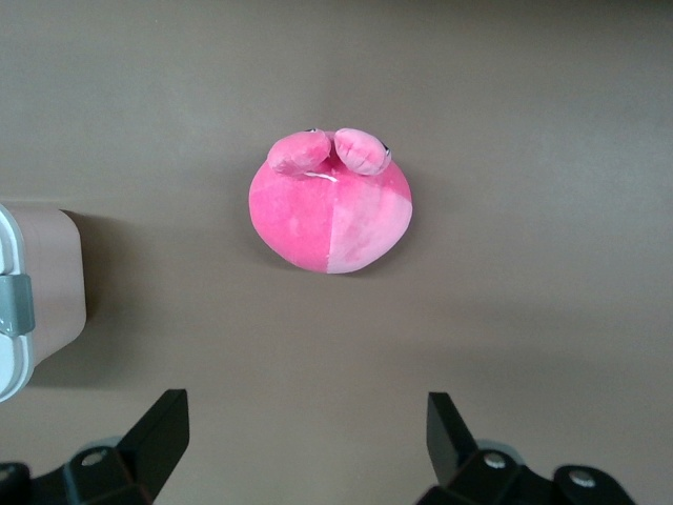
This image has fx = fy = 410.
What distance is the box @ x=43, y=284 from the camera at?
434 millimeters
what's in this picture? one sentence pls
A round pink plush toy sits on a grey-beige surface in front of an open black gripper, with a pale container with a latched lid partly visible on the left.
distance from the toy @ x=328, y=209 to the box @ x=43, y=284?
318 millimeters
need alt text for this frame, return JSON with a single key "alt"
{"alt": "Round pink plush toy on a plain grey surface, with black gripper fingers at the bottom and part of a clip-lid container at the left edge"}
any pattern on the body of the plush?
two-tone pink, split at a seam
What distance is there between the point at x=299, y=390 and the point at x=461, y=233?
300 millimeters
